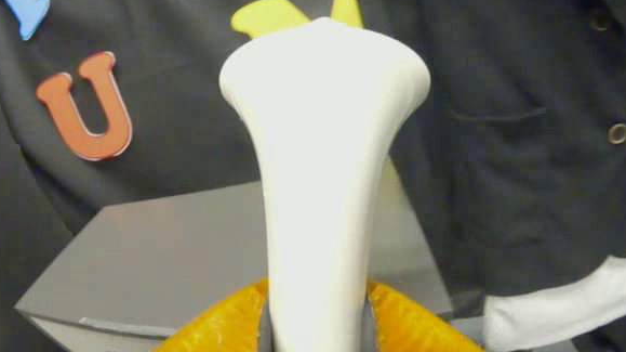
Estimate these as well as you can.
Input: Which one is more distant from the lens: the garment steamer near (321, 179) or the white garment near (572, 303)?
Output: The white garment
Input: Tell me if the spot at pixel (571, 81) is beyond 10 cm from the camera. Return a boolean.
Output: True
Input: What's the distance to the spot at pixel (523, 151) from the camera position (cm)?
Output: Approximately 27.6 cm
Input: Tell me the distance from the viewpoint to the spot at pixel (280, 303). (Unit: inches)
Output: Approximately 4.6 in
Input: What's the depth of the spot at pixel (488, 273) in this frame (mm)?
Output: Approximately 350 mm
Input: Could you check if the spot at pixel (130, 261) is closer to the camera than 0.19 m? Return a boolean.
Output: False
